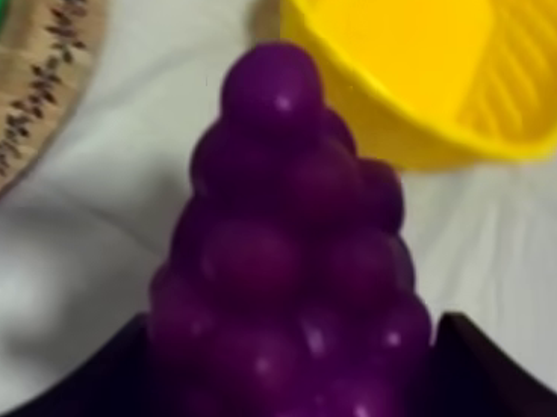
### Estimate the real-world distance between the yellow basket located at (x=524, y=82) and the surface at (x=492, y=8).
about 95mm

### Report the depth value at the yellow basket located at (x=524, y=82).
about 359mm

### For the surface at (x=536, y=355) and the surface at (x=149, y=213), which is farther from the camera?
the surface at (x=536, y=355)

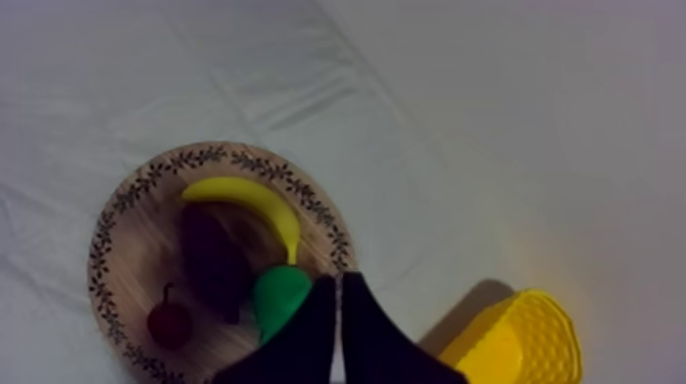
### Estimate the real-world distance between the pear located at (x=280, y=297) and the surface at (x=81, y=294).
about 225mm

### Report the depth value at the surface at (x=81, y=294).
about 345mm

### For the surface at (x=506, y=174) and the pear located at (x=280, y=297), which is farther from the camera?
the surface at (x=506, y=174)

